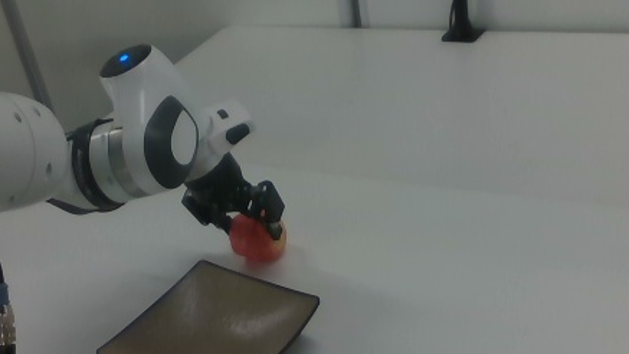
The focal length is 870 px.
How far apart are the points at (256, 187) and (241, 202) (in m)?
0.034
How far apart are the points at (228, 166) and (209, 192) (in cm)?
4.2
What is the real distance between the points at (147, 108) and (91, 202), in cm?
13.1
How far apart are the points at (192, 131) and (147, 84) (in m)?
0.075
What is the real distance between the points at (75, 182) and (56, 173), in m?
0.213
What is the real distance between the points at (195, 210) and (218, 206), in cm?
5.4
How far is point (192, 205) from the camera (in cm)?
122.4
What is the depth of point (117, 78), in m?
1.000
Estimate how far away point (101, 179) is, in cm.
99.3
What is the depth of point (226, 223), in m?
1.261
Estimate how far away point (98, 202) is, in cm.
102.3
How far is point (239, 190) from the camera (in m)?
1.164
